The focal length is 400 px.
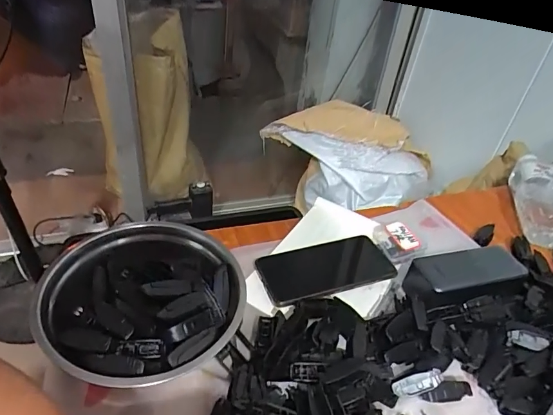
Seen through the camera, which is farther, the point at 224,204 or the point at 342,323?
the point at 224,204

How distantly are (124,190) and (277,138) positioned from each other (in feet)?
2.155

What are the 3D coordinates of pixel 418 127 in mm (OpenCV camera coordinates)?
(490, -280, 1437)

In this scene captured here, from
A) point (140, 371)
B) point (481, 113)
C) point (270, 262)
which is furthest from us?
point (481, 113)

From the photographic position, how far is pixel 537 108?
1058 mm

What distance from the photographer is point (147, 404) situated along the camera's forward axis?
1.164 ft

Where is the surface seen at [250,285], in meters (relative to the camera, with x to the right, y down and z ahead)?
(-0.033, 0.096, 0.489)

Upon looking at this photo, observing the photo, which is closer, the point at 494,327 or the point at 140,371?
the point at 140,371

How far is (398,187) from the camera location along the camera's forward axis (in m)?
1.182

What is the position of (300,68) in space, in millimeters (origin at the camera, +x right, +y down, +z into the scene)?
(78, -471, 1365)

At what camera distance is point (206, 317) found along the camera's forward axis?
1.266 feet

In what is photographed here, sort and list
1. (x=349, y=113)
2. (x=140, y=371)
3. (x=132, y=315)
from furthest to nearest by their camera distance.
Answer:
(x=349, y=113), (x=132, y=315), (x=140, y=371)

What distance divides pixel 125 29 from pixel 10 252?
71.9cm

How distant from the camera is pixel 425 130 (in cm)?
146.1

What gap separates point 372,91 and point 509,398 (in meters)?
1.126

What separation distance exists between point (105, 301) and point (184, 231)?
0.394ft

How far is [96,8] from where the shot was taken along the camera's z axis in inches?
39.36

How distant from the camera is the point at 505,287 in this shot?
0.482m

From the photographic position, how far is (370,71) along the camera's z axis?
1337 millimetres

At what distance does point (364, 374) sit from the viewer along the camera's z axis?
1.238 feet

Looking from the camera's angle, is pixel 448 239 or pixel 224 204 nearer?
pixel 448 239

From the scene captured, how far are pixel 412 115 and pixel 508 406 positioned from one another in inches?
44.33

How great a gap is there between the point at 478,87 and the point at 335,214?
1052 millimetres
